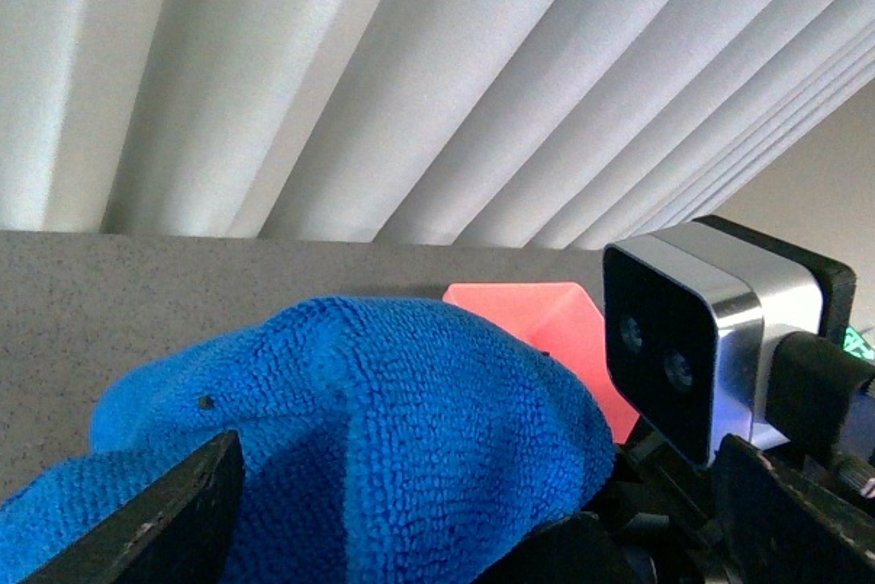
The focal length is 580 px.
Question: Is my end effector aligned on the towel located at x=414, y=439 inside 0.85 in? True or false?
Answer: true

